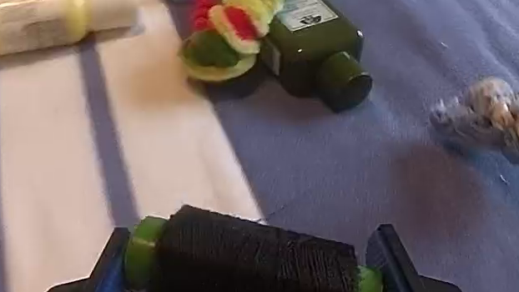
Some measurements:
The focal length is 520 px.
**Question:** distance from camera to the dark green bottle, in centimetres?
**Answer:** 22.5 cm

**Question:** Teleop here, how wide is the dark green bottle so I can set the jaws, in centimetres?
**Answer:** 5.6 cm

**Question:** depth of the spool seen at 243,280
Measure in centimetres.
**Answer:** 10.2 cm

